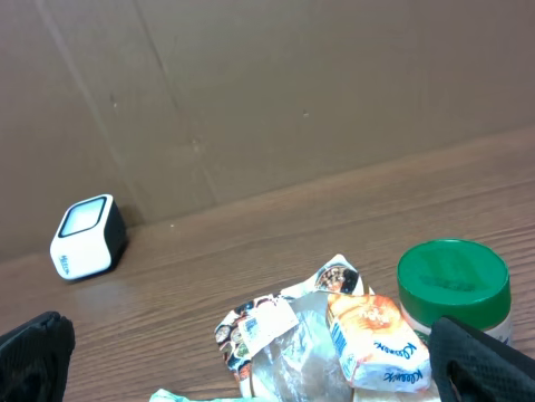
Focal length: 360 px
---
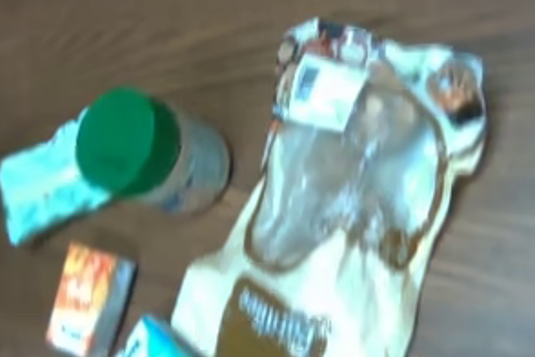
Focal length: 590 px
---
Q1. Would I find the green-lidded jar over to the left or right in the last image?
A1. left

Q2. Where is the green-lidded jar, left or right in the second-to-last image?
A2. right

